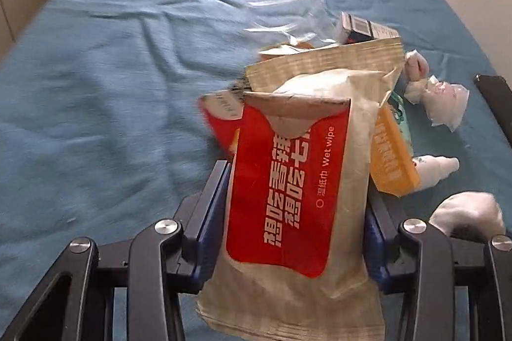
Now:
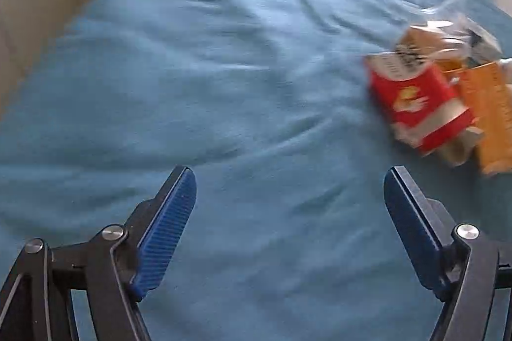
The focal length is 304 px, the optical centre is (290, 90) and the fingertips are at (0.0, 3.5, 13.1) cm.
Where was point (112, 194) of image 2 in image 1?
[0, 261]
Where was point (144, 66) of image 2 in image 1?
[10, 154]
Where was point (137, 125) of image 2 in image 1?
[9, 205]
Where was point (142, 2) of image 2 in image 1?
[12, 92]
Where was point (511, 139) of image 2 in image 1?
[391, 164]
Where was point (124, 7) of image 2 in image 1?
out of view
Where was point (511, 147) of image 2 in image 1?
[393, 173]
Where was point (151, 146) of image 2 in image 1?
[19, 222]
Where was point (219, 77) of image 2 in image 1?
[63, 154]
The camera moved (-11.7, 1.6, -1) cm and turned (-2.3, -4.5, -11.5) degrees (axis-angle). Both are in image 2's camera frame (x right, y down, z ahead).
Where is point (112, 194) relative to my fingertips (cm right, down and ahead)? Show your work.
In image 1: (0, 261)
Lens distortion: too large to triangulate
Depth by eye ≈ 13.6 cm
Right of the camera ≈ -9.6 cm
Down from the camera ≈ 5.6 cm
From the fingertips = (right, down, depth) - fingertips = (-9.6, 5.6, 13.6) - (0.0, 3.5, 13.1) = (-9.6, 2.1, 0.5) cm
Between the fingers? no
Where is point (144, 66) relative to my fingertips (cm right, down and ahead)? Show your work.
In image 1: (10, 154)
Lens distortion: too large to triangulate
Depth by eye ≈ 19.0 cm
Right of the camera ≈ -10.0 cm
Down from the camera ≈ -1.6 cm
From the fingertips = (right, down, depth) - fingertips = (-10.0, -1.6, 19.0) - (0.0, 3.5, 13.1) = (-10.0, -5.1, 5.9) cm
Between the fingers? no
